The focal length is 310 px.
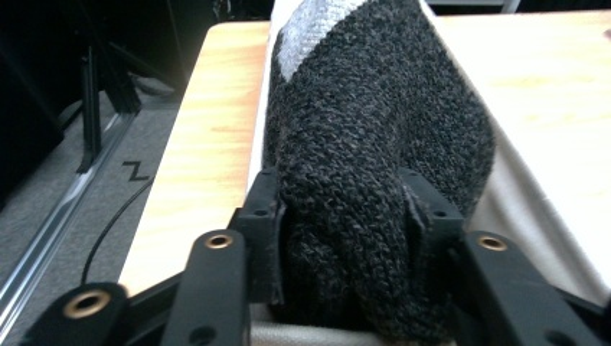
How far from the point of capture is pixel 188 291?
0.06m

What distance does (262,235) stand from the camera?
7.4 centimetres

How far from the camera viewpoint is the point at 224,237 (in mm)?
71

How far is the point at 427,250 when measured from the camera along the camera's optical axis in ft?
0.24

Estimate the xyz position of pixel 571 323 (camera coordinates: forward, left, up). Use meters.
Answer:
(0.051, -0.043, -0.025)

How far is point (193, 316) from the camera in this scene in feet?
0.17

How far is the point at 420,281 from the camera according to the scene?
0.08 metres

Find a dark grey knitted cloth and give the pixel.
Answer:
[373,130]

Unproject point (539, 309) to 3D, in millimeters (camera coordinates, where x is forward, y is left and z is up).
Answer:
(53, -40, -23)

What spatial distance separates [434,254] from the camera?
0.247 feet

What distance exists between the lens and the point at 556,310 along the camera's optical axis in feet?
0.17
